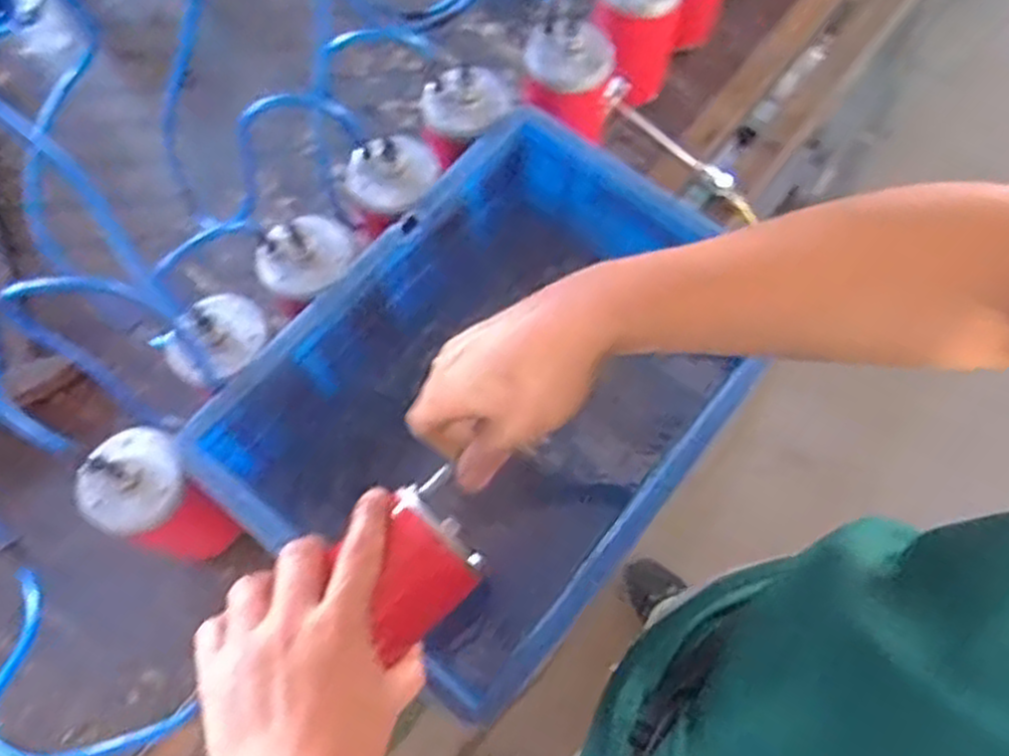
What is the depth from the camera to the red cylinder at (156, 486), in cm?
59.0
